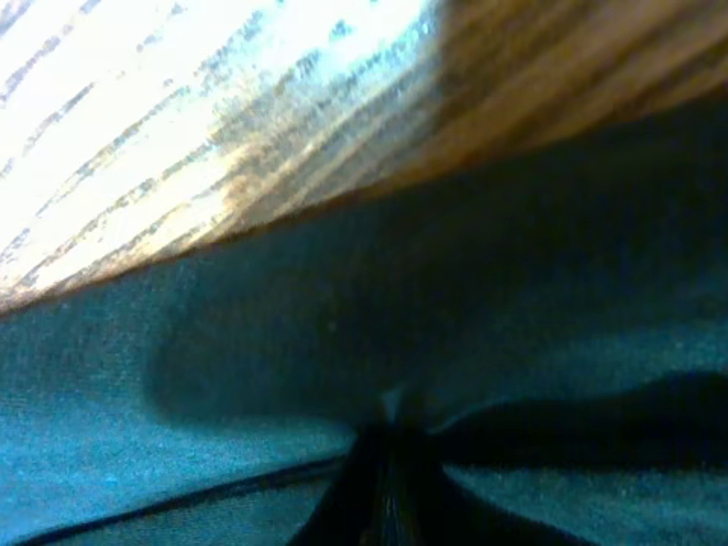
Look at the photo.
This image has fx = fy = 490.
**Question:** farther from camera: pixel <385, 37> than pixel <147, 519>?
**Answer:** no

**Question:** Which has more distance from the camera: pixel <284, 490> or pixel <76, 194>?
**Answer:** pixel <284, 490>

**Question:** How much further from the camera does pixel <26, 483> appear to be than pixel <443, 138>? Report lengths in metres.
**Answer:** 0.08

**Question:** Pixel <76, 194> is how far from pixel <26, 483>? Report lengths in metres.
**Answer:** 0.11

**Question:** Distance of pixel <56, 293> from camera < 0.2 metres?
**Answer:** yes

**Question:** What's the 3D distance pixel <56, 293> to pixel <284, 490>? Report lengths in metres.
**Answer:** 0.07

